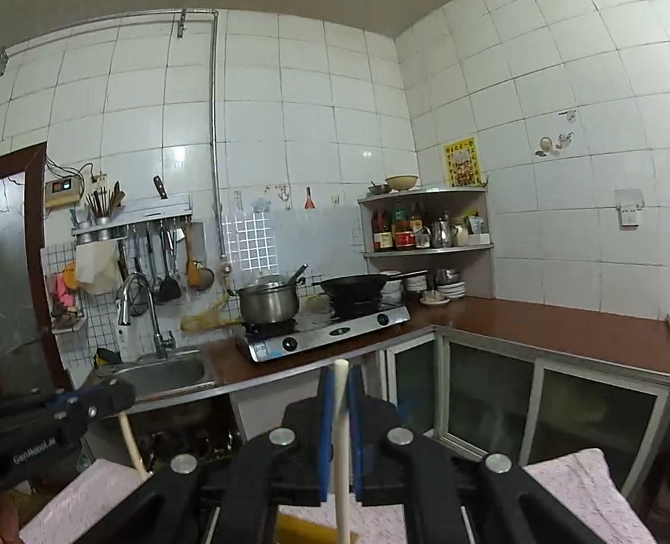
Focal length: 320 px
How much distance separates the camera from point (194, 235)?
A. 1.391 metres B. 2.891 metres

A. 1.391 metres

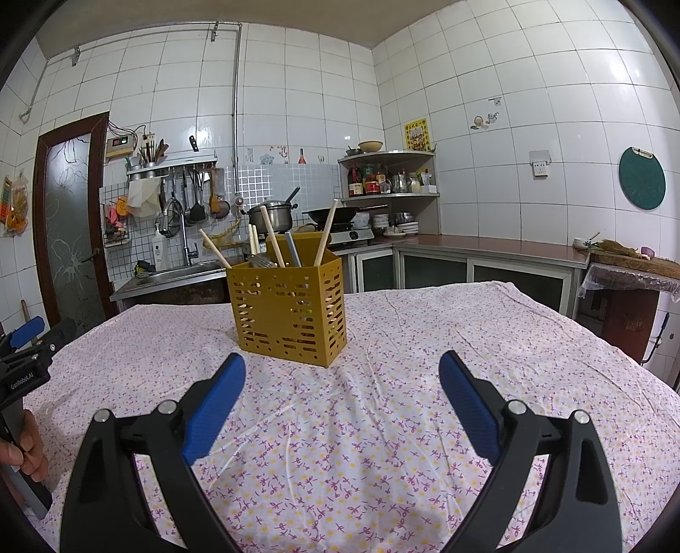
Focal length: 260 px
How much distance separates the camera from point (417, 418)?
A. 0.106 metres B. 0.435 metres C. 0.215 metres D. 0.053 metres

C. 0.215 metres

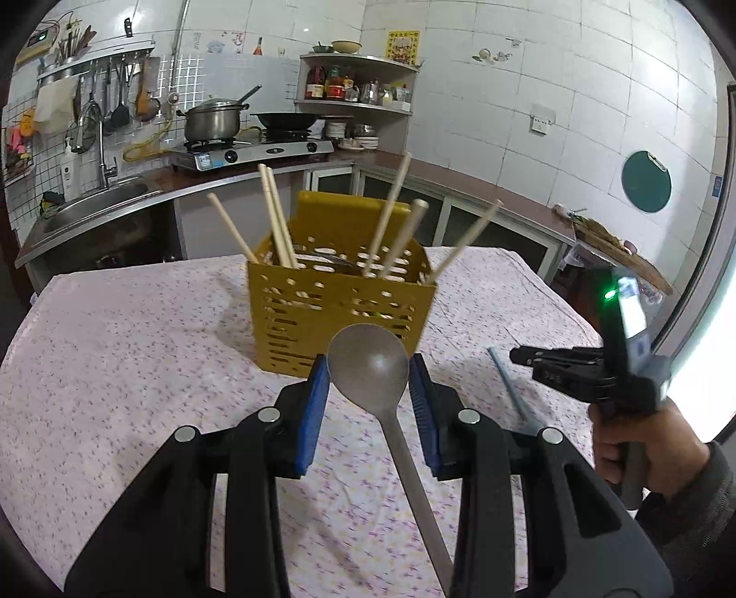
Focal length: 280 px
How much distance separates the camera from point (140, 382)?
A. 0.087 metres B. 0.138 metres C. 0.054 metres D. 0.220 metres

D. 0.220 metres

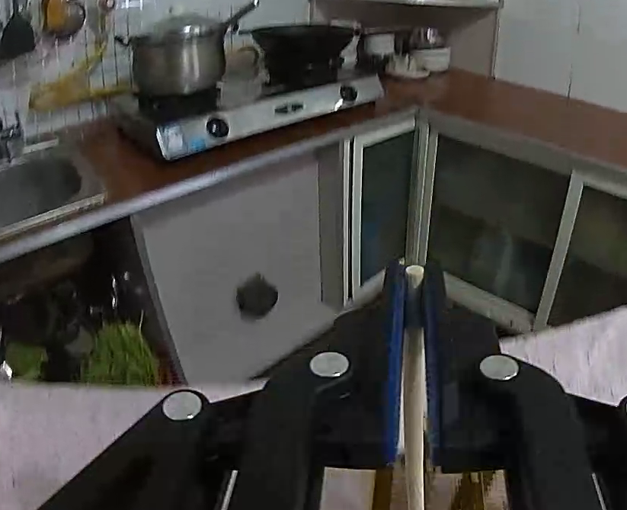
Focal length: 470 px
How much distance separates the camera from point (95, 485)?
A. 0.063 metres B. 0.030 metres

A. 0.063 metres

